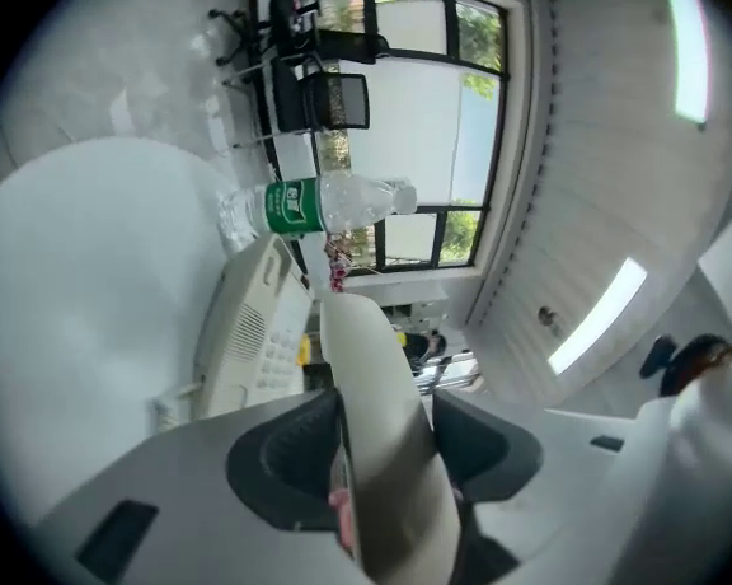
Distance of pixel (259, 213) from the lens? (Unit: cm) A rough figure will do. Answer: 18 centimeters
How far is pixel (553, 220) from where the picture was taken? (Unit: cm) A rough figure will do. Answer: 149 centimeters
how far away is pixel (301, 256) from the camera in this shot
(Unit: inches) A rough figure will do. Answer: 90 inches
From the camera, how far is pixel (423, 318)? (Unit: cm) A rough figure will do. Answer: 255 centimeters
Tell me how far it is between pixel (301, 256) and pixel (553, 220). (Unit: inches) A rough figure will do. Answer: 118 inches
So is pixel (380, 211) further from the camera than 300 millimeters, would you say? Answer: no
